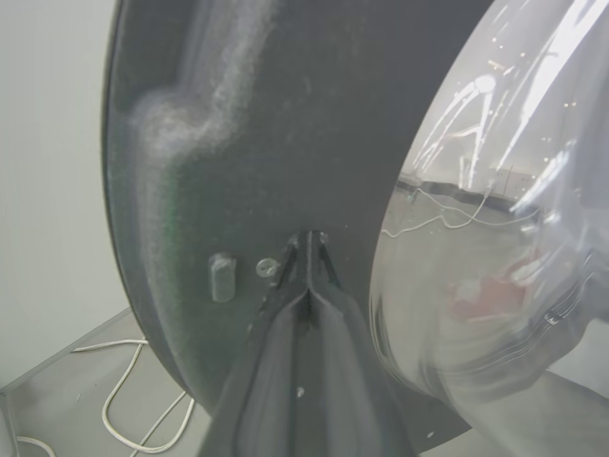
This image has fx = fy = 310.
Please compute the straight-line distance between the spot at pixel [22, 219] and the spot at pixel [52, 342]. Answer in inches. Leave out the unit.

11.9

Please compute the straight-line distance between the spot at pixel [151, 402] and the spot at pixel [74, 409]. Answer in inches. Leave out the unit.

6.6

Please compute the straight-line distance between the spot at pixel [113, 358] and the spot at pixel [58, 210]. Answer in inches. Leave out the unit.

14.7

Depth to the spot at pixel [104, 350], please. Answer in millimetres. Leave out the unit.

789

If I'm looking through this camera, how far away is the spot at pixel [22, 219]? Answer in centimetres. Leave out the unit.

61.6

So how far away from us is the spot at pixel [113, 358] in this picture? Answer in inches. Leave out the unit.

30.3

